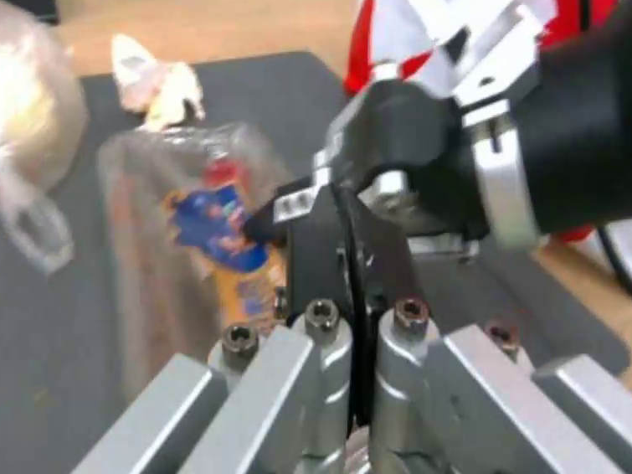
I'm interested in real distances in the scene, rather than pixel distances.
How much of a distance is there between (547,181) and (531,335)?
5.31 inches

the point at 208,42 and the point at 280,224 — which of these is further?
the point at 208,42

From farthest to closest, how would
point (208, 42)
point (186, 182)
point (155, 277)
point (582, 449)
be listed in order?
1. point (208, 42)
2. point (186, 182)
3. point (155, 277)
4. point (582, 449)

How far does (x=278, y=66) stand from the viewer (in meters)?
0.46

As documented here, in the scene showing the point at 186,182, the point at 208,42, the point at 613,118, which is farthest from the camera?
the point at 208,42

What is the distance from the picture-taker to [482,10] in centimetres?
14.6

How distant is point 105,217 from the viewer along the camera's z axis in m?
0.26

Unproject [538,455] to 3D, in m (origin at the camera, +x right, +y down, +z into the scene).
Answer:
(0.034, 0.025, 0.063)

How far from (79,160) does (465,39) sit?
27.1 centimetres

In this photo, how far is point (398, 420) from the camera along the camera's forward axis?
0.10 metres

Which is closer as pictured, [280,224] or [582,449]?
[582,449]

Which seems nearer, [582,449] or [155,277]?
[582,449]

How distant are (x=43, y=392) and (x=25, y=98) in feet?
0.50

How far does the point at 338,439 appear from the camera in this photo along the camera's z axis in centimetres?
10.0

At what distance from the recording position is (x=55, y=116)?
25.9cm

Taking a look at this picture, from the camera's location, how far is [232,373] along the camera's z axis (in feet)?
0.31

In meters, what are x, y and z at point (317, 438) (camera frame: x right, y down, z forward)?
(0.000, 0.035, 0.097)

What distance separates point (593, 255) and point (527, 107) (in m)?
0.20

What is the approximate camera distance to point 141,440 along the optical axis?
2.66 inches

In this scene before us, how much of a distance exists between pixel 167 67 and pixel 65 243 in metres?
0.16

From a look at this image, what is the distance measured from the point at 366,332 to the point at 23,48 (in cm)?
27.6

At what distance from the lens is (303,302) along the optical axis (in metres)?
0.10

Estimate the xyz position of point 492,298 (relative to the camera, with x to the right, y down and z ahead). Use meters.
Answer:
(0.107, 0.028, 0.253)
